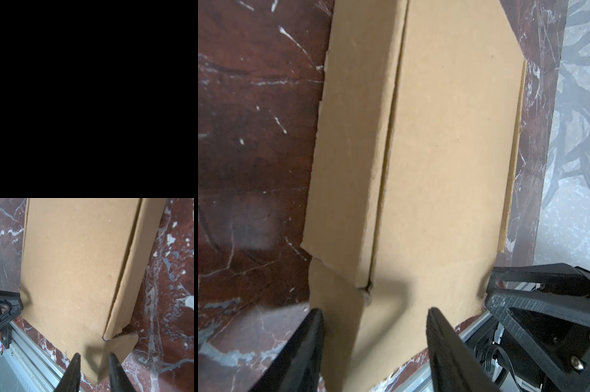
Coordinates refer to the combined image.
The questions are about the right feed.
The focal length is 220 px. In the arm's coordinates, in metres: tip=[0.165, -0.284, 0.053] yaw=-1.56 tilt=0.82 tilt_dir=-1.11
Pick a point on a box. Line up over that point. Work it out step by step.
Box: at (436, 152)
Going straight down, the gripper lands at: (373, 322)
Offset right in the picture ≈ 0.037 m
Offset up in the picture ≈ 0.067 m
Picture right, in the arm's axes = (cos(yaw), sin(yaw)) = (cos(-1.56), sin(-1.56)) = (0.011, -1.000)
Picture up, in the arm's axes = (-sin(yaw), cos(yaw)) = (1.000, 0.011)
Move = offset right · picture right + offset up · picture up = 0.037 · (0.011, -1.000) + 0.067 · (1.000, 0.011) = (0.067, -0.036) m
Goal = tip + move = (0.165, -0.284) + (0.067, -0.036) = (0.232, -0.320) m
Length of the move = √(0.067² + (-0.036)²) = 0.076 m
Lined up before the move (within 0.02 m)? 0.076 ≥ 0.02, so no
